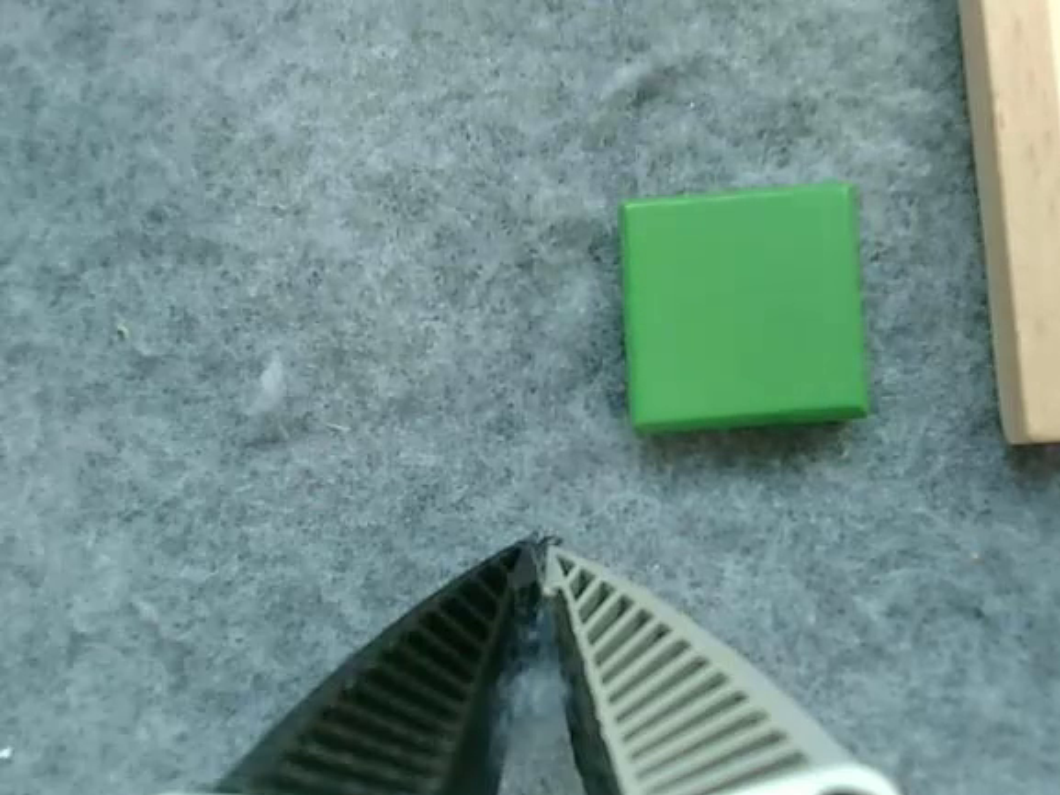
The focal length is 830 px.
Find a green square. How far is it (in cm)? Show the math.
Location: (744, 335)
Opposite edges: (624, 315), (861, 300)
Size in pixels = sqrt((861 - 624)**2 + (315 - 300)**2) = 237 px
Real size ~ 3.4 cm
Depth = focal length * real size / size in pixels = 830 * 3.4 / 237 = 11.9 cm
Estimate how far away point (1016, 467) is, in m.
0.12
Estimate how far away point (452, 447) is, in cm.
13.5
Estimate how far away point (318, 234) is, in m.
0.14
